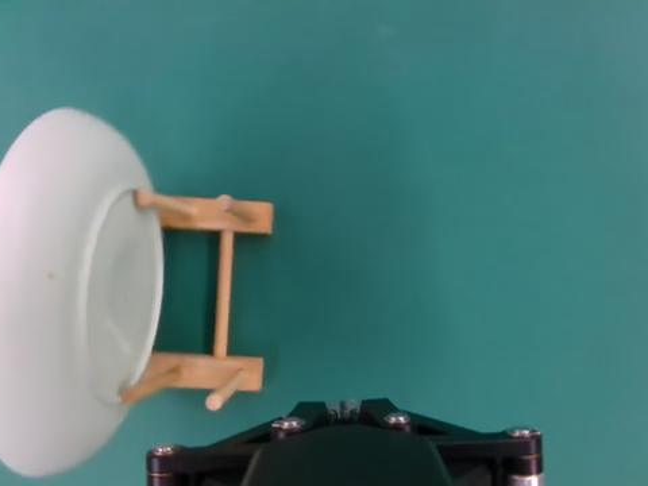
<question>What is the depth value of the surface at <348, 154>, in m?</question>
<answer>Maybe 0.45 m.</answer>
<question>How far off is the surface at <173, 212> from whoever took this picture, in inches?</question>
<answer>Looks like 16 in.</answer>
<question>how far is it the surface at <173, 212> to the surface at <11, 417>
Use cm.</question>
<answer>Roughly 17 cm in a straight line.</answer>
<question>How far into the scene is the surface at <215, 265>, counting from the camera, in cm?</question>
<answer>It's roughly 45 cm from the lens.</answer>
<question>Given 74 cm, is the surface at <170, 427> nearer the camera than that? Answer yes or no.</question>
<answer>yes</answer>
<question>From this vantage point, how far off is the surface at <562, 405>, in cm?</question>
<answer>Around 43 cm.</answer>
